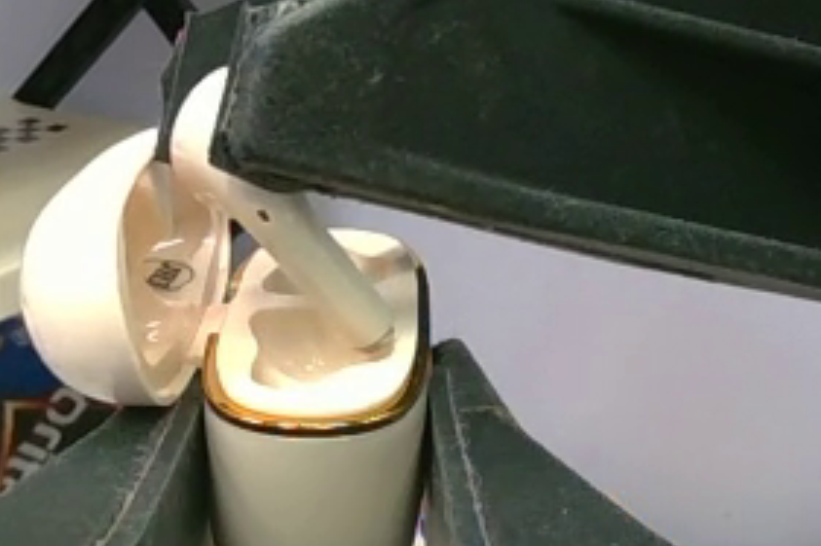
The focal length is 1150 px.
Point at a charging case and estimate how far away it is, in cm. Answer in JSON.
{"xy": [138, 305], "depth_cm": 11.5}
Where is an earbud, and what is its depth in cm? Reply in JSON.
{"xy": [281, 223], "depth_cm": 11.4}
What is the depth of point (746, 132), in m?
0.12
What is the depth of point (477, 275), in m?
0.74
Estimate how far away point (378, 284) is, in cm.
13.0
